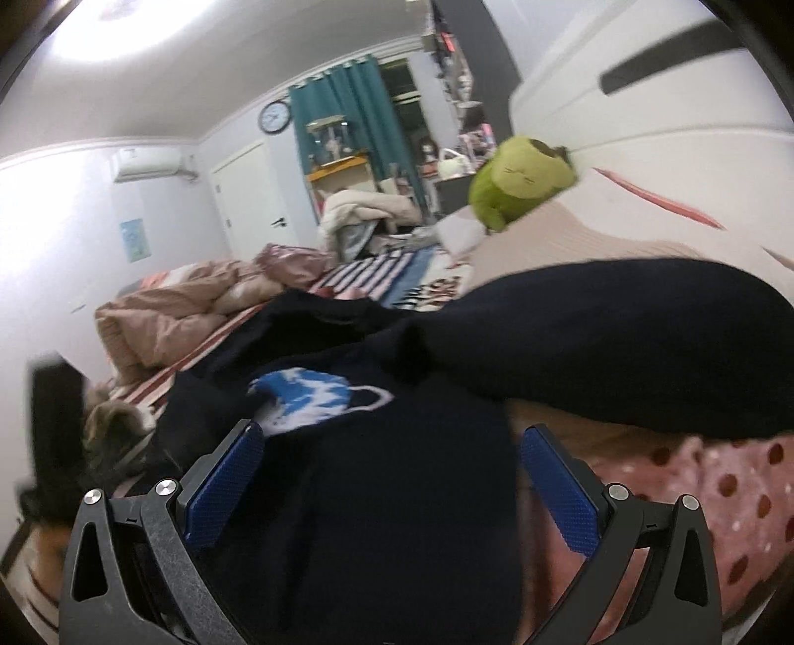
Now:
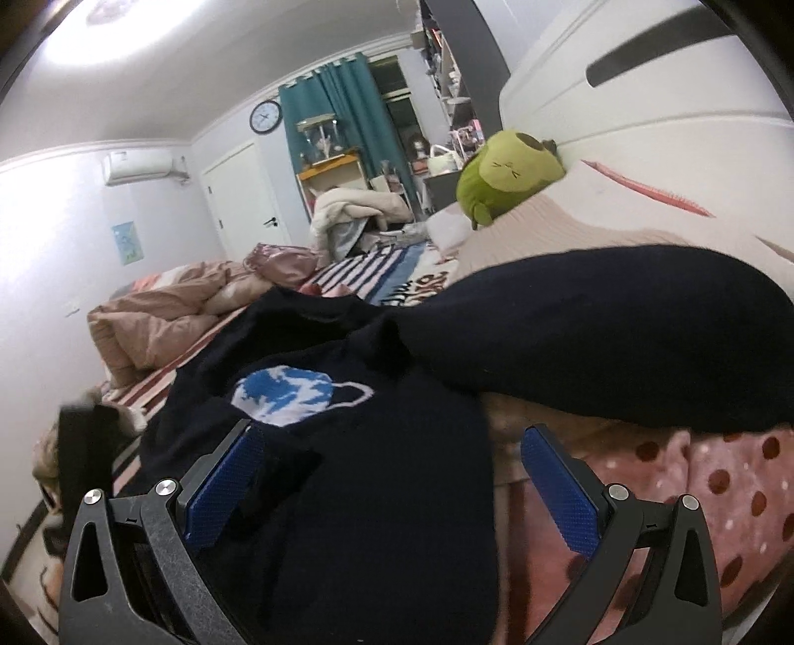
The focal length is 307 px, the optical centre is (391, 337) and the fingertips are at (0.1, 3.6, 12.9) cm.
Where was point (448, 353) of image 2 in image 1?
[473, 359]
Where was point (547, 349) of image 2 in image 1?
[570, 357]
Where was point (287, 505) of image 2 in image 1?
[295, 505]
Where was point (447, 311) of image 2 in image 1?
[466, 318]
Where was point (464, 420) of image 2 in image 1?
[484, 425]
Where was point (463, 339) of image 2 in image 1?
[488, 345]
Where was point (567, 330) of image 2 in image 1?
[589, 339]
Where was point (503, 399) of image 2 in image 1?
[527, 405]
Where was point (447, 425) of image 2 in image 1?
[471, 430]
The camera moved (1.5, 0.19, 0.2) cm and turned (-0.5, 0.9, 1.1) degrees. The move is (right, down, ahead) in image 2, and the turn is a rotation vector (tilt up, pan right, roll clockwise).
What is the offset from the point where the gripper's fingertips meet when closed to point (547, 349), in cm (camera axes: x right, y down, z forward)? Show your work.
Match in image 1: (570, 357)
Lens distortion: too large to triangulate
Estimated depth ≈ 16.5 cm
Right of the camera ≈ 9.3 cm
Down from the camera ≈ 0.7 cm
Offset = (right, down, depth) - fingertips = (9.3, 0.7, 16.5) - (0.1, 3.6, 12.9) = (9.2, -2.9, 3.6) cm
If I closed now, would that point be between the fingertips? no
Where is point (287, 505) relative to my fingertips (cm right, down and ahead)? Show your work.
Match in image 1: (295, 505)
Lens distortion: too large to triangulate
Estimated depth ≈ 20.1 cm
Right of the camera ≈ -8.0 cm
Down from the camera ≈ 12.9 cm
Offset = (right, down, depth) - fingertips = (-8.0, 12.9, 20.1) - (0.1, 3.6, 12.9) = (-8.1, 9.3, 7.2) cm
If I closed now, would that point be between the fingertips? no
